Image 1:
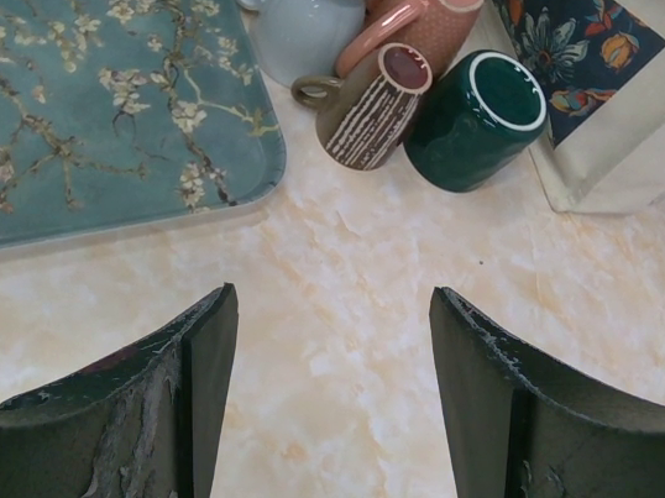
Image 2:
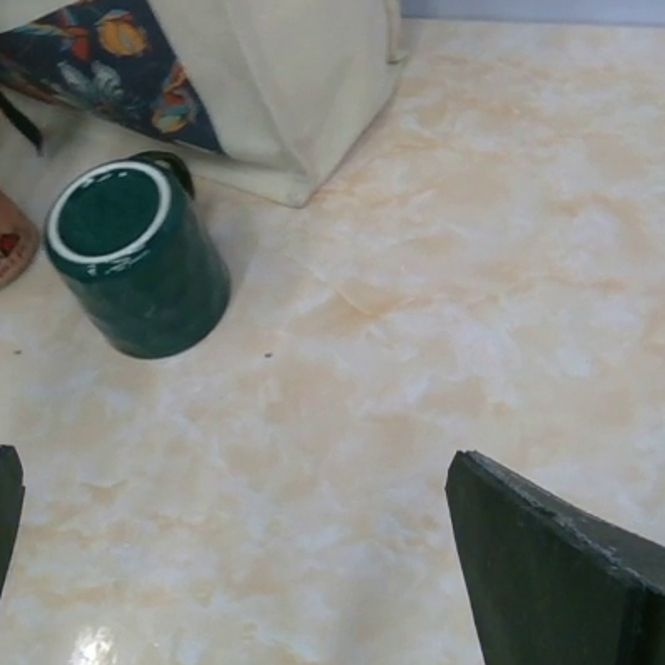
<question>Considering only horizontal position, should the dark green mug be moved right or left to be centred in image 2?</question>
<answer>right</answer>
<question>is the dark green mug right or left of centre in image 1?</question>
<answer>right</answer>
